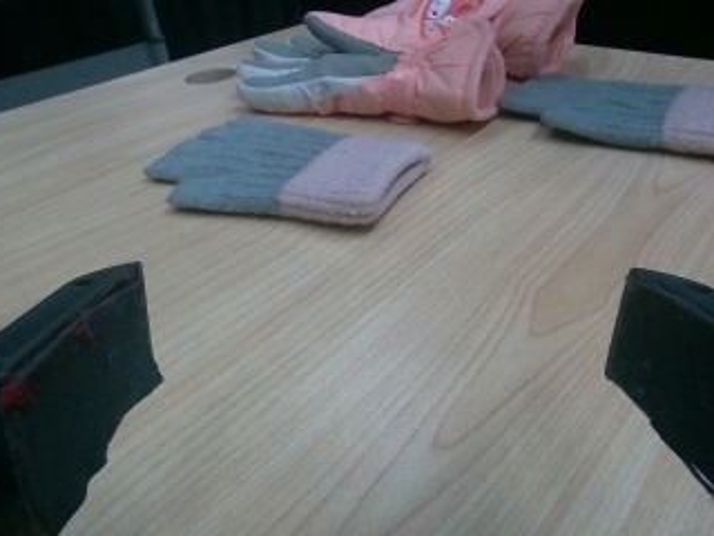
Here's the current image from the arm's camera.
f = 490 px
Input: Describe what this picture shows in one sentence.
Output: Two dark gripper jaws reach over a light wooden table with grey-blue and pink knitted gloves and puffy pink gloves lying on it.
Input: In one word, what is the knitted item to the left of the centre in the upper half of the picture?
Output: Glove
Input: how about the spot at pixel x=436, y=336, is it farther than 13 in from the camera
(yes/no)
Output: no
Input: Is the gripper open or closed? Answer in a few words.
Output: It is open.
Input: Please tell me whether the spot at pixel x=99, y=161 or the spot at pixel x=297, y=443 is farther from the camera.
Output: spot at pixel x=99, y=161
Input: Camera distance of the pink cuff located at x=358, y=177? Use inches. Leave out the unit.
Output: 9.6
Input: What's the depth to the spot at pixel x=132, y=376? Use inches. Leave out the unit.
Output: 3.4
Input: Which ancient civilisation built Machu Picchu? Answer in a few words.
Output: The Inca
